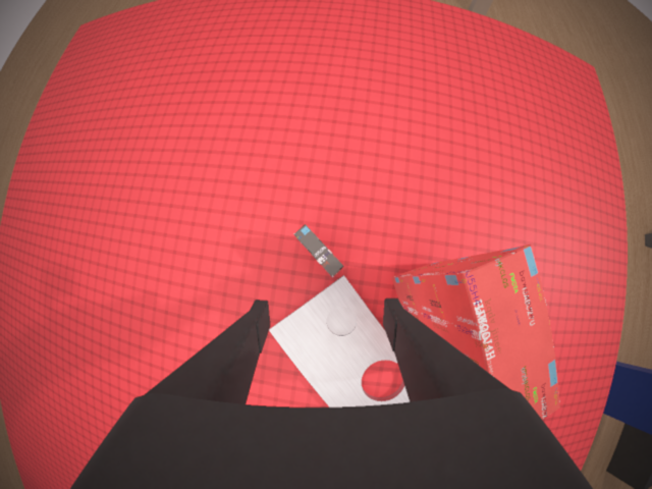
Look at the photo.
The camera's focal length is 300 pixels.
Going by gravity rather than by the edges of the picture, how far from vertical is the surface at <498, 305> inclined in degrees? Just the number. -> 90
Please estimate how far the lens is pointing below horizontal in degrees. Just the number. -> 83
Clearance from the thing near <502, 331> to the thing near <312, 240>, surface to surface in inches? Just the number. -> 1.9
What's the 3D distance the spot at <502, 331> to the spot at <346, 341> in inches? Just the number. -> 6.5
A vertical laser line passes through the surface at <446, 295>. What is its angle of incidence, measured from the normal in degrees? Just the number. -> 90
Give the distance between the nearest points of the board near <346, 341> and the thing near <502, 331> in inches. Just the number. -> 0.2
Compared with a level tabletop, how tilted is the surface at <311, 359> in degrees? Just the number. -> 0
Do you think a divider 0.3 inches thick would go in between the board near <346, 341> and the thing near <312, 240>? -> Nope
